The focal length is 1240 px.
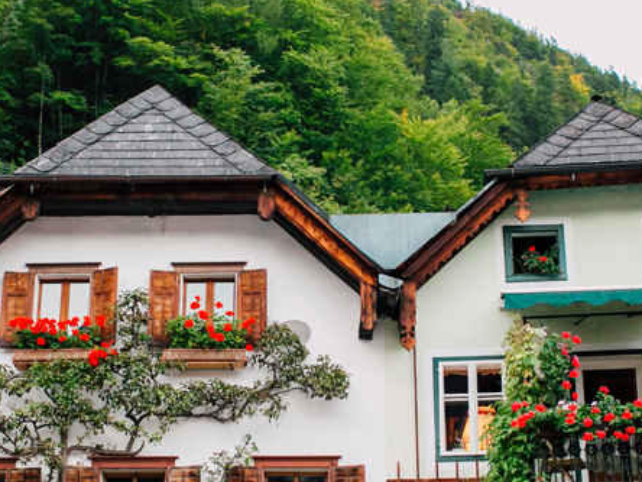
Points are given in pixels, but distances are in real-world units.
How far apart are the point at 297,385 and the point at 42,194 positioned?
4621mm

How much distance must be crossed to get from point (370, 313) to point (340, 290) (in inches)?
32.3

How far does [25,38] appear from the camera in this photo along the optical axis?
40050 millimetres

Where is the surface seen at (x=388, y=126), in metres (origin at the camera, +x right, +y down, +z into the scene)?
(1.96, -3.32, 36.48)

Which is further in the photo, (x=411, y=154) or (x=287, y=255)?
(x=411, y=154)

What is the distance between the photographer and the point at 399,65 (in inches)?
1761

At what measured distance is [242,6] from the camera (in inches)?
1600

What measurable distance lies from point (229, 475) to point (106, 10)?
26.5 m

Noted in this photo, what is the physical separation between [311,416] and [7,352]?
439cm

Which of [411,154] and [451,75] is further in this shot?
[451,75]

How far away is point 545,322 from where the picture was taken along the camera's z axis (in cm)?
1742

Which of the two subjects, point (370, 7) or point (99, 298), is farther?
point (370, 7)

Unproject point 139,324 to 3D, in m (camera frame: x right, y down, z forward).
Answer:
(-2.55, 1.18, 17.38)

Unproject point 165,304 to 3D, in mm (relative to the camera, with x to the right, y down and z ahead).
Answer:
(-2199, 903, 17495)

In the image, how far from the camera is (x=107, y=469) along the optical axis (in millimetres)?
16652

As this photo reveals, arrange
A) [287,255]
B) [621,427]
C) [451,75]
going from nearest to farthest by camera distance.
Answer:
1. [621,427]
2. [287,255]
3. [451,75]

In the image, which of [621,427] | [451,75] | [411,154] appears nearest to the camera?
[621,427]

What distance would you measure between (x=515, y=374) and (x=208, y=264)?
4.76m

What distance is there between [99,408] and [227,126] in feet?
64.0

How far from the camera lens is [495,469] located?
15.5 m

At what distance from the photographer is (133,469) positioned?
16.6 meters

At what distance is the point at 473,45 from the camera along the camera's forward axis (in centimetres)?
6034

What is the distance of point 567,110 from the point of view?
163 feet
